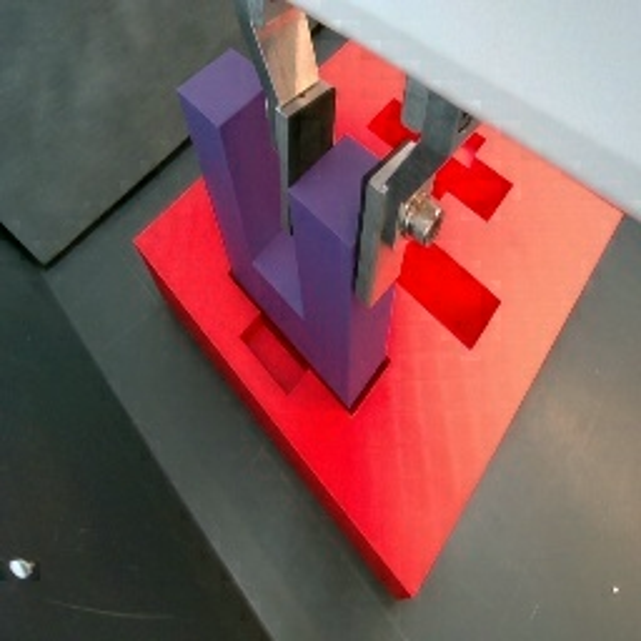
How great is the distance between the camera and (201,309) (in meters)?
0.237

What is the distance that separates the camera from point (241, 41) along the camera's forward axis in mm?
382

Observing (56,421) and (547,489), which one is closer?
(56,421)

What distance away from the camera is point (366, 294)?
13.3 centimetres

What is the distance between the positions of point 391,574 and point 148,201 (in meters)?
0.297

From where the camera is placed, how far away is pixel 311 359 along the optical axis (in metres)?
0.209

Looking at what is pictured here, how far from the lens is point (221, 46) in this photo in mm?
373

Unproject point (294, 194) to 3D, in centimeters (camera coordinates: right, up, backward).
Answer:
(-0.7, 3.4, -13.9)

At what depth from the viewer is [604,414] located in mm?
257

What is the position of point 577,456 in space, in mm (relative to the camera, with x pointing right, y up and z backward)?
(168, -64, -247)

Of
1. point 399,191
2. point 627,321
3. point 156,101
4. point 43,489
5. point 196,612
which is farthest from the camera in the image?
point 156,101

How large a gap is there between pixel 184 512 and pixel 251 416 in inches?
2.39

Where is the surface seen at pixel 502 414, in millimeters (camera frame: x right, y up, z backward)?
(100, -36, -206)

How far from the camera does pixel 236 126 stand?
16.4 cm

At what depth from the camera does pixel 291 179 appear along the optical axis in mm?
144

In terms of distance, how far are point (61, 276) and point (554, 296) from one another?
36.1 cm

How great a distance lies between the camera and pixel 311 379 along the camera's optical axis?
218 millimetres

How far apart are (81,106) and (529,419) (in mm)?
386

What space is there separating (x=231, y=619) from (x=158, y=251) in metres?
0.170

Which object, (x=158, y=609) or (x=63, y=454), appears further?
(x=63, y=454)

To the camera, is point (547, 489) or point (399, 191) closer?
point (399, 191)

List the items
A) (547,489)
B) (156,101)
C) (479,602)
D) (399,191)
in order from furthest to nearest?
(156,101)
(547,489)
(479,602)
(399,191)

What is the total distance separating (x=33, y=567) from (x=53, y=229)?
246 mm
